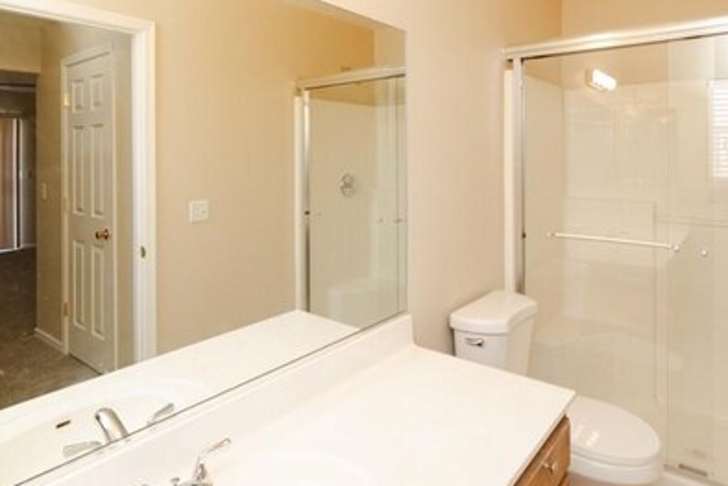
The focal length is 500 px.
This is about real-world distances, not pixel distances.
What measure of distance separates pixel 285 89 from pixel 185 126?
11.8 inches

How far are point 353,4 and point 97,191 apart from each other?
0.86 meters

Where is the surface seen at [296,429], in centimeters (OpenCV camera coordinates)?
(-15, 41, 113)

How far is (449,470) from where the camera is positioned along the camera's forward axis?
965 millimetres

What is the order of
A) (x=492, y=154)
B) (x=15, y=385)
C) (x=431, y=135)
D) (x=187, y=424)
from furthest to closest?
(x=492, y=154), (x=431, y=135), (x=187, y=424), (x=15, y=385)

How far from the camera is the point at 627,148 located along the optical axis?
2445mm

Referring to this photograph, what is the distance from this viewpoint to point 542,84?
2317 mm

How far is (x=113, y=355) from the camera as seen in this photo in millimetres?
979

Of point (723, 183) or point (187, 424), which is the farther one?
point (723, 183)

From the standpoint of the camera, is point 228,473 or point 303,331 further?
point 303,331

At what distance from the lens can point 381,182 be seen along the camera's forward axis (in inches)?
62.8

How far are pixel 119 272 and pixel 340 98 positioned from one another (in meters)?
0.75

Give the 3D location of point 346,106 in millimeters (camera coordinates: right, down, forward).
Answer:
(-49, -403, 1440)

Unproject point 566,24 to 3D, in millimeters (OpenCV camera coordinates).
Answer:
(1185, -1277, 2809)

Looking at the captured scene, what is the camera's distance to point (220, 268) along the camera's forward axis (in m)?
1.17

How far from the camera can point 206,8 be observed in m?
1.07

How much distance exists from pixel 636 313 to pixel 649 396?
0.38 metres

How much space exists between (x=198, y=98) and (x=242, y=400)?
26.1 inches

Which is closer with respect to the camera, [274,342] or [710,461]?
[274,342]

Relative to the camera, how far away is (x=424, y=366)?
1457 millimetres

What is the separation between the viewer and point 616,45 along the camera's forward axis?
1.95m

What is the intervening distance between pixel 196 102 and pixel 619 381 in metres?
2.25

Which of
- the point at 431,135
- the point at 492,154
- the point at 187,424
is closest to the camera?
the point at 187,424
